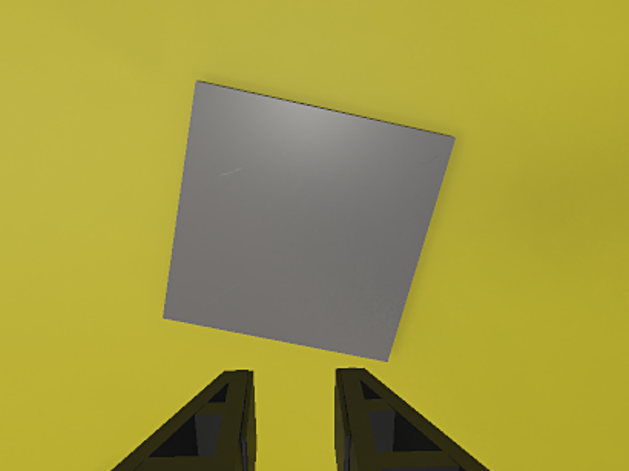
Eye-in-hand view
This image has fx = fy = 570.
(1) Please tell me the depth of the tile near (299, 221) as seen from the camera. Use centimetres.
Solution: about 19.5 cm
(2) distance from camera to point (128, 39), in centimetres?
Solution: about 18.1 cm
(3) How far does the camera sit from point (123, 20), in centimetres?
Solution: about 17.9 cm
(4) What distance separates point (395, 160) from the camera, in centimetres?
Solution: about 18.8 cm
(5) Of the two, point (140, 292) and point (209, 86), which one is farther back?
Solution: point (140, 292)
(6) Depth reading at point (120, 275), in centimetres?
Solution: about 20.6 cm
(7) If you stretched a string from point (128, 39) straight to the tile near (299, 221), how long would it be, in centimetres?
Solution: about 8.0 cm
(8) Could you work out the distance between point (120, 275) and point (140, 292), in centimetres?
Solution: about 1.0 cm
